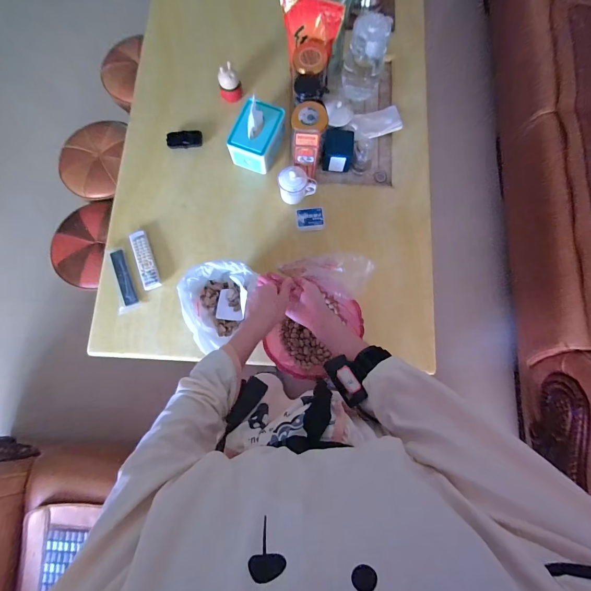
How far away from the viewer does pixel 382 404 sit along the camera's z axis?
411 millimetres

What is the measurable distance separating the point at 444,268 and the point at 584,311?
0.869 metres

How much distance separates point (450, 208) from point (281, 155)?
1320 millimetres

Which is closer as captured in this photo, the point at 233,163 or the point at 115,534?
the point at 115,534

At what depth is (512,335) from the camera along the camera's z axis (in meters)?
1.538

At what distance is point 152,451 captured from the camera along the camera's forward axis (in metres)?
0.322

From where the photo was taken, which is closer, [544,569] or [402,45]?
[544,569]

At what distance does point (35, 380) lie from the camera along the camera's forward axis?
1530 millimetres

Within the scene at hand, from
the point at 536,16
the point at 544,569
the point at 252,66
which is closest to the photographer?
the point at 544,569

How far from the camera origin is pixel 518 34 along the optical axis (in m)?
1.482

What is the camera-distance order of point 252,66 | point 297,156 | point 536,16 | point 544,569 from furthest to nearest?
point 536,16
point 252,66
point 297,156
point 544,569

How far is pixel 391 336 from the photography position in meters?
0.892

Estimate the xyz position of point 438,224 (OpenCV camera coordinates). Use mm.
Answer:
(901, -448, 1938)

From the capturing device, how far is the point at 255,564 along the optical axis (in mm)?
186

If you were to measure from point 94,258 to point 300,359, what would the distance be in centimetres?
90.4

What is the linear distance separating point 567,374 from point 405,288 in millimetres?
678

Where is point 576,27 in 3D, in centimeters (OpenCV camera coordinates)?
(111.4, -106.3, 122.1)

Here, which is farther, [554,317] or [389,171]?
[554,317]

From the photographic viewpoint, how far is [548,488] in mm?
246

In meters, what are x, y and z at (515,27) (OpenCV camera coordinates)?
(1.072, -1.306, 1.501)

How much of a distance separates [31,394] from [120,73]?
5.063 ft

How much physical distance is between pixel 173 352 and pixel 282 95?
37.21 inches

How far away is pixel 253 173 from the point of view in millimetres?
998
